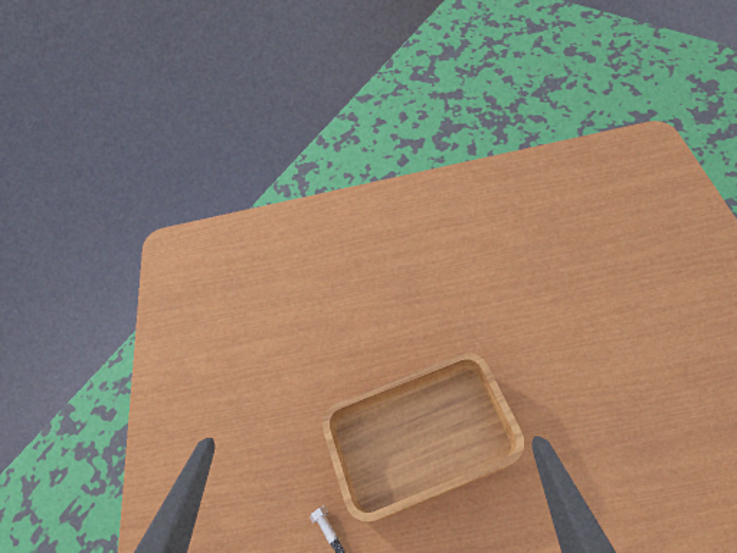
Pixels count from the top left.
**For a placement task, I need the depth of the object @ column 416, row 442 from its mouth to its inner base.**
roughly 1.8 cm

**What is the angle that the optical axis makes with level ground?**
roughly 62 degrees

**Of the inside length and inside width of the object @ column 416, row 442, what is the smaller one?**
roughly 4.8 cm

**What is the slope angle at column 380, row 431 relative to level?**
roughly 0 degrees

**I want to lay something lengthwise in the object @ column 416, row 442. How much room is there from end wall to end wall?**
roughly 7.9 cm

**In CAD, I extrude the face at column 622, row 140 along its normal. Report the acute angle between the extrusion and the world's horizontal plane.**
roughly 90 degrees

